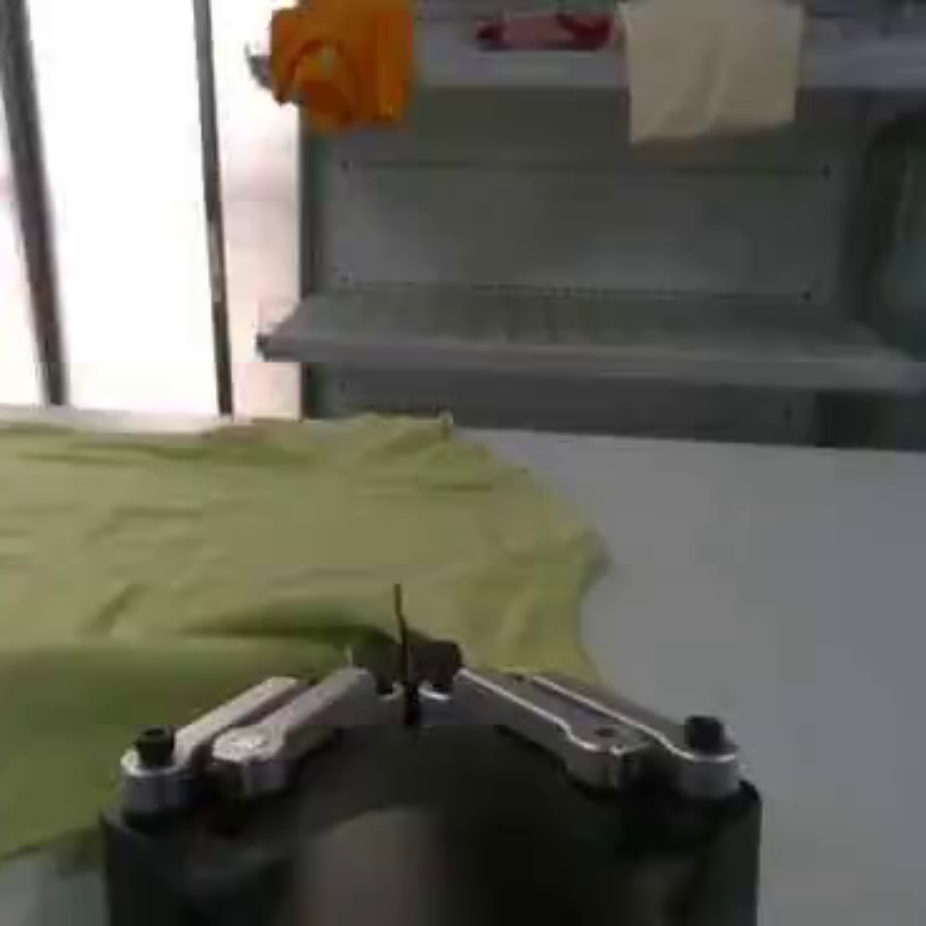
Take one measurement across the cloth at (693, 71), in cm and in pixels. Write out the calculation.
Real size ≈ 19.7 cm
Opposite edges: (627, 71), (798, 71)
Apparent size = 798 - 627 = 171 px
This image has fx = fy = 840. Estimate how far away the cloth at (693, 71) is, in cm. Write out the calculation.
Distance = focal length * real size / apparent size = 840 * 19.7 / 171 = 96.8 cm
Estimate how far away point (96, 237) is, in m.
1.833
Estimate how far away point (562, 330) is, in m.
1.212
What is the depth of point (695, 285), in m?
1.432
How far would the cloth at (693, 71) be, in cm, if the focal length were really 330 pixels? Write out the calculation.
Distance = focal length * real size / apparent size = 330 * 19.7 / 171 = 38.0 cm
